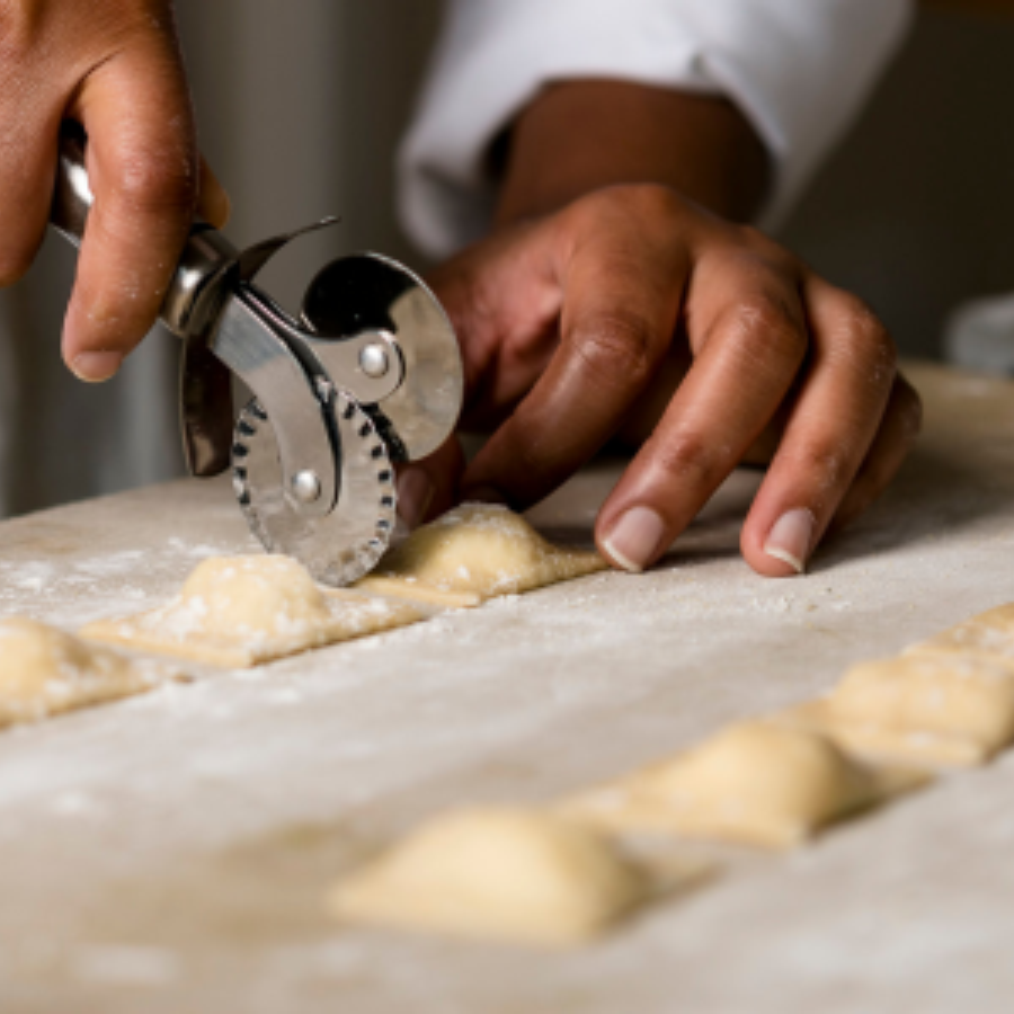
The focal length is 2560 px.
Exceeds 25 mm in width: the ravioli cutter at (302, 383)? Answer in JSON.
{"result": true}
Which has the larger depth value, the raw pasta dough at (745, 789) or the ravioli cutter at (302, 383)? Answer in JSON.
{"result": "ravioli cutter"}
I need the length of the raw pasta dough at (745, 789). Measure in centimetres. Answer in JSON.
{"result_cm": 5.5}
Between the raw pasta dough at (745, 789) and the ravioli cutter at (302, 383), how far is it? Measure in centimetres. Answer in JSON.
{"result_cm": 14.7}
